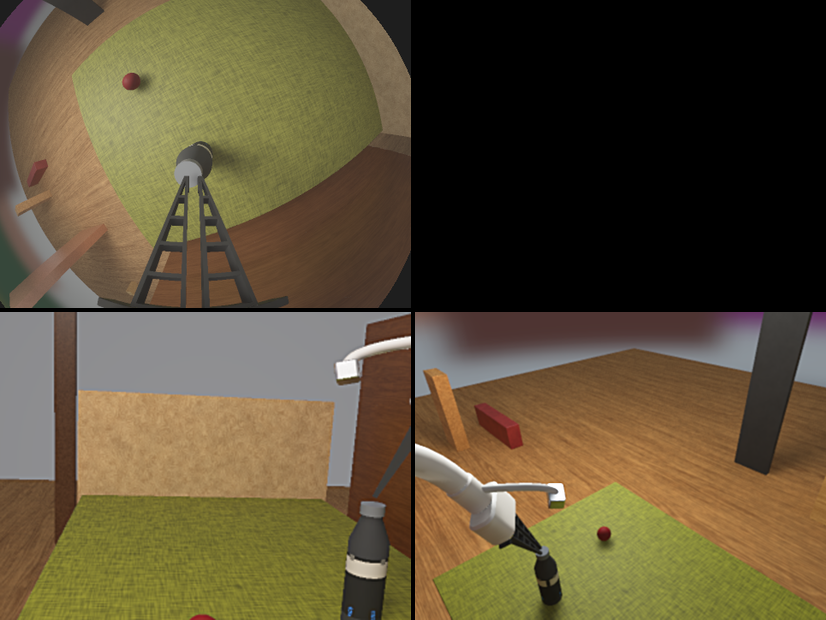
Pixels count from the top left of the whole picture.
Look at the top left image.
Left or right of the claw is the ball? Easy: left.
What distance along the pointing axis separates the jaws from the bottle? Still 0.5 inches.
How deep is the ball relative to the fingertips, in the gripper's pointing direction? About 8.0 inches.
